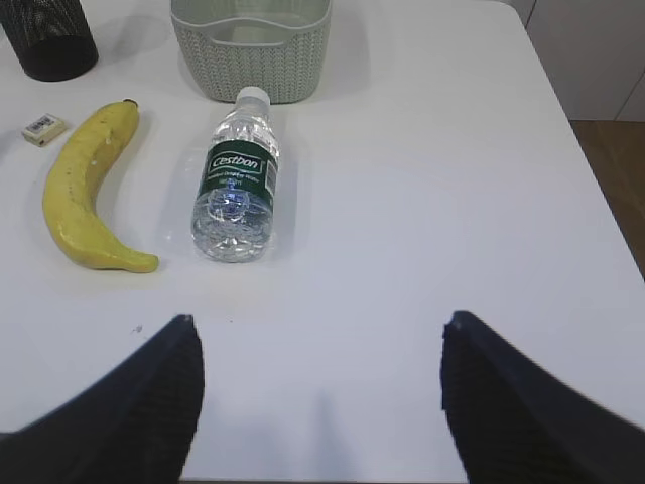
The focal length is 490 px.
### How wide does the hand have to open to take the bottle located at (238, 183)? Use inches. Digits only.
2.3

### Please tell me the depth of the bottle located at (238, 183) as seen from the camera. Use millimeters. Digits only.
371

